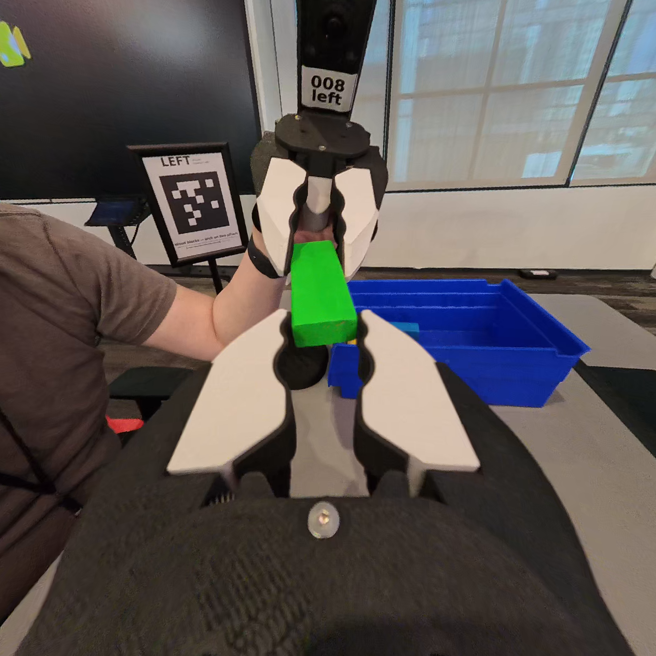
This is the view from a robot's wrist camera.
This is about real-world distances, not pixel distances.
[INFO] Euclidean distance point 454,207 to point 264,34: 2.03m
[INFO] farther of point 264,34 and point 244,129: point 264,34
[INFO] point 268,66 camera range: 2.17m
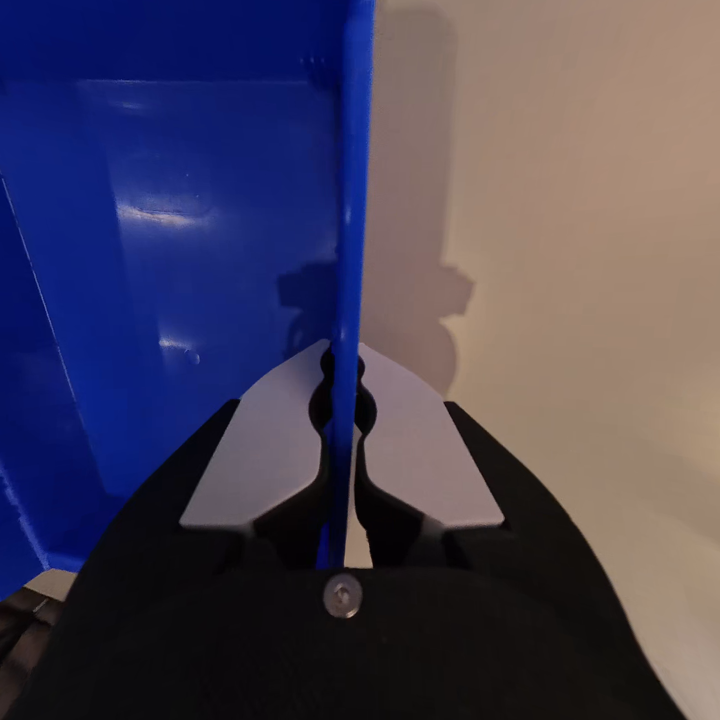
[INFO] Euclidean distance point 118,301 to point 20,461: 0.11m
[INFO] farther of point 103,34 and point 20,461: point 20,461
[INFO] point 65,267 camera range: 0.17m
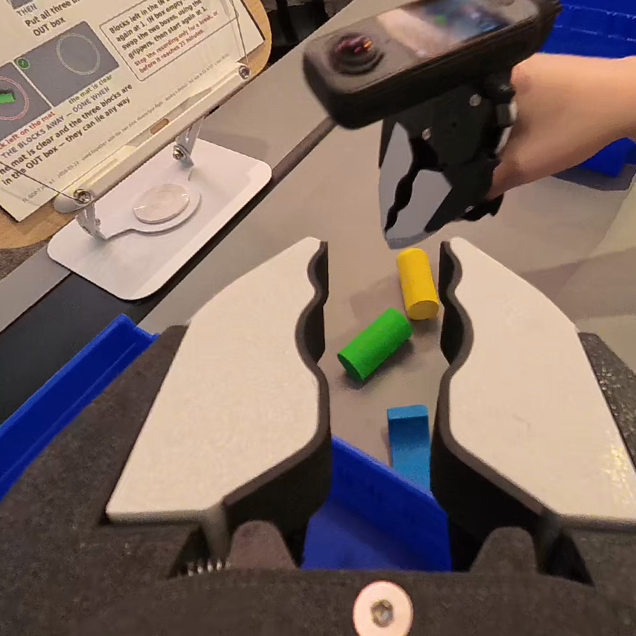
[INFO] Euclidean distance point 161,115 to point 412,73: 0.30m
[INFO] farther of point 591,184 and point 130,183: point 130,183
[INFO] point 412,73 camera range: 0.20m
